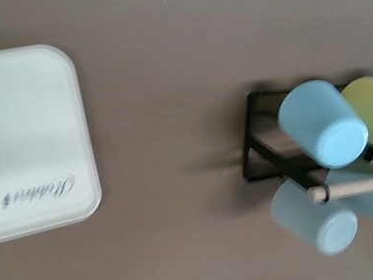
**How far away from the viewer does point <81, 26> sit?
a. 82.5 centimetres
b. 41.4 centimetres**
b. 41.4 centimetres

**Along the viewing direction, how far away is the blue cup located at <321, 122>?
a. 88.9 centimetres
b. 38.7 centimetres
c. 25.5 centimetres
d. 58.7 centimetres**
b. 38.7 centimetres

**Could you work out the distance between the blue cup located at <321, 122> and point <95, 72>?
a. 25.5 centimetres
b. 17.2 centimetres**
a. 25.5 centimetres

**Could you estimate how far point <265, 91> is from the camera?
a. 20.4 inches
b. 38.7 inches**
a. 20.4 inches

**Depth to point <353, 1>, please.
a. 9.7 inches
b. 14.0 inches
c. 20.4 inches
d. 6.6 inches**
c. 20.4 inches

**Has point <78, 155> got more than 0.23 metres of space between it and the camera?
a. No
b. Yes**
b. Yes

